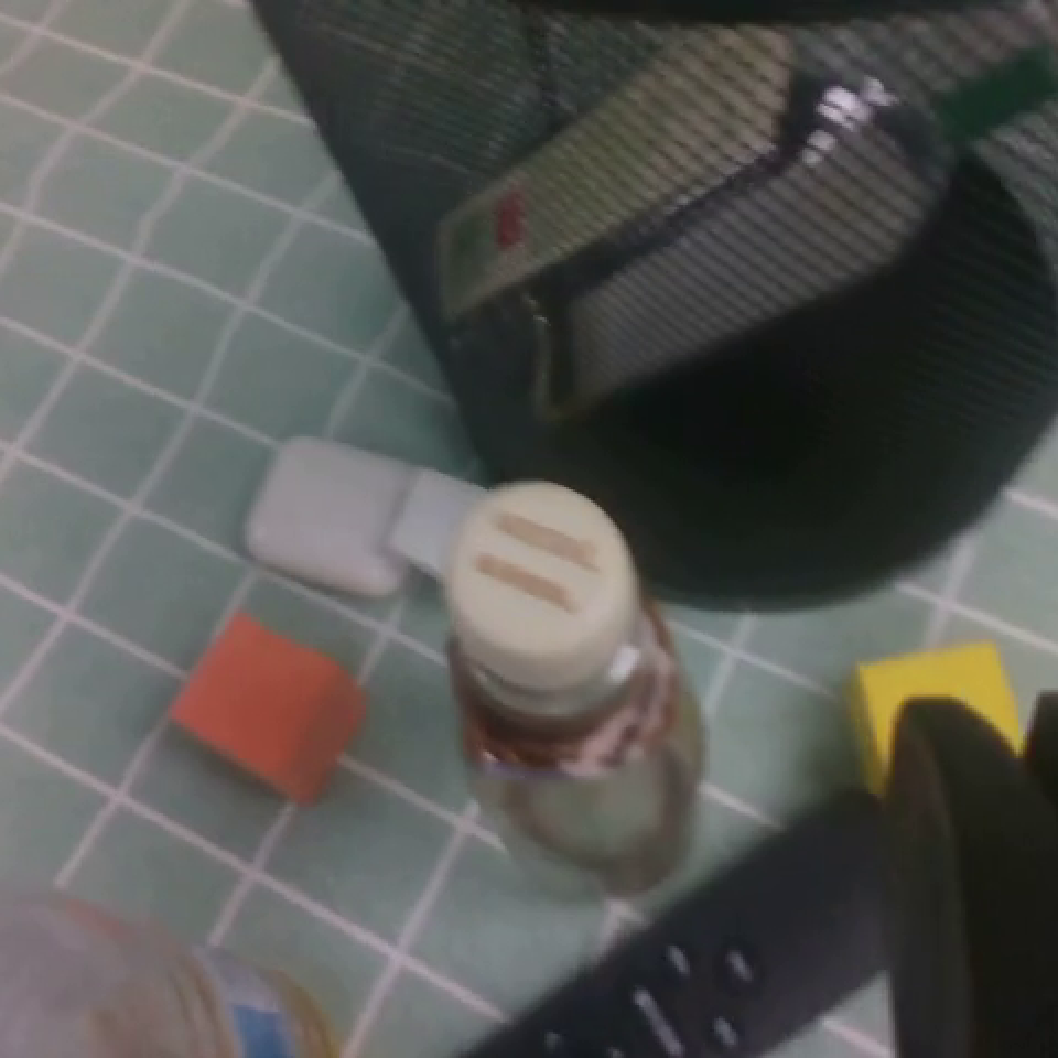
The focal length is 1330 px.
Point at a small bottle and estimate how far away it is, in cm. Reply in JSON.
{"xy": [583, 726], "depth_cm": 22.8}
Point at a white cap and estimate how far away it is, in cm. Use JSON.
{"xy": [543, 585], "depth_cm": 20.4}
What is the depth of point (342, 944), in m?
0.334
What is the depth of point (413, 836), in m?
0.343
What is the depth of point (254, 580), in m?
0.376
